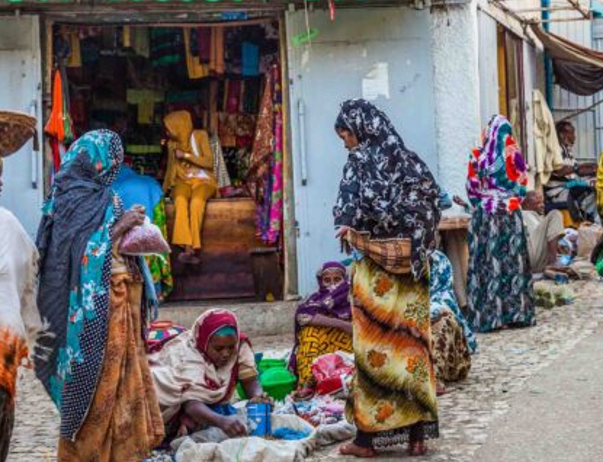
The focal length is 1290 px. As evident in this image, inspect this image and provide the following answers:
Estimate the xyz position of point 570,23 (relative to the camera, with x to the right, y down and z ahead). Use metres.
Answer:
(3.28, -2.53, 15.74)

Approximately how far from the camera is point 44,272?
561 cm

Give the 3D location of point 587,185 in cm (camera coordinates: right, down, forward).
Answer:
(335, -54, 1508)

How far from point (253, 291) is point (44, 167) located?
2.20 meters

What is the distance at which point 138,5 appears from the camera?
10622 mm

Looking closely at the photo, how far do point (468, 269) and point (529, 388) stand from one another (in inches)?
116

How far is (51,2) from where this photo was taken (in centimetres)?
1046

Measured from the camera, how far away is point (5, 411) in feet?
16.8

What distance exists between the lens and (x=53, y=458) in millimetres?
6665

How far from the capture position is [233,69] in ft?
39.3

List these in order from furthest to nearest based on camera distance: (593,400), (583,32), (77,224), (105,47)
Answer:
(583,32) > (105,47) > (593,400) > (77,224)

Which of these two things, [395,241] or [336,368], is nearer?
[395,241]

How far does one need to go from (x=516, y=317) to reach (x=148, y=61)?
458cm

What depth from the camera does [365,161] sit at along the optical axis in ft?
20.4

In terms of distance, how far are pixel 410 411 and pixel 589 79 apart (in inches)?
395

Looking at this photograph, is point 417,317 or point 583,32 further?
point 583,32

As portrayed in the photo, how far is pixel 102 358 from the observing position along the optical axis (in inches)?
216

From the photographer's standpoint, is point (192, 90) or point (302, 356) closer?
point (302, 356)

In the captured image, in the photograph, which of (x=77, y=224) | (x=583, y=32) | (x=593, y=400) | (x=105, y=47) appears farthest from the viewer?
(x=583, y=32)

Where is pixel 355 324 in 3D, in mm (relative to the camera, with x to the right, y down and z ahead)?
(259, 452, 6220)

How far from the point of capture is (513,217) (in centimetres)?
1049

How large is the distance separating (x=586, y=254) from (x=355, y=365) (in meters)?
8.52

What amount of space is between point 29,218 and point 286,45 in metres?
2.58
